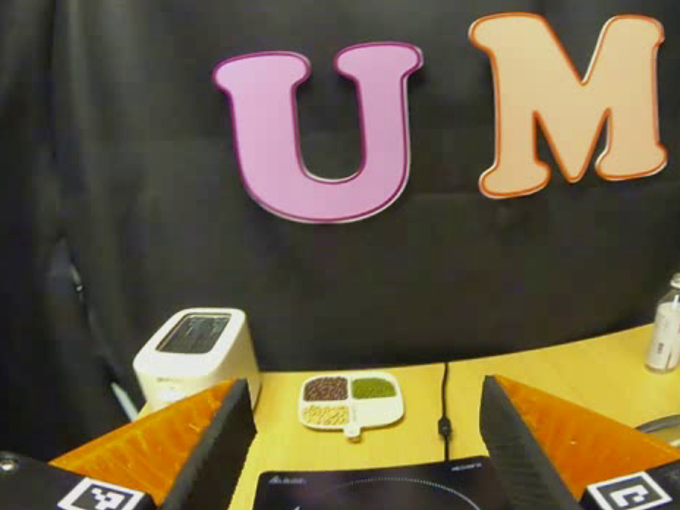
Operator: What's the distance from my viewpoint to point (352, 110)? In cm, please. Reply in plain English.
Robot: The estimated depth of point (352, 110) from the camera is 62.5 cm.
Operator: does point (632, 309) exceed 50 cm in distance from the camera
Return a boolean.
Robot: True
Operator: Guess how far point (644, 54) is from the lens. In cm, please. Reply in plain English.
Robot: Point (644, 54) has a depth from the camera of 54.9 cm.
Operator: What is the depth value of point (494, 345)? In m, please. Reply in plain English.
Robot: Point (494, 345) lies at roughly 0.765 m from the camera.
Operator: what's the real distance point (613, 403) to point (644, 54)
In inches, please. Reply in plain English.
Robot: The distance from point (613, 403) to point (644, 54) is 23.8 in.
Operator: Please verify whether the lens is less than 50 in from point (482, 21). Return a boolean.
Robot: True
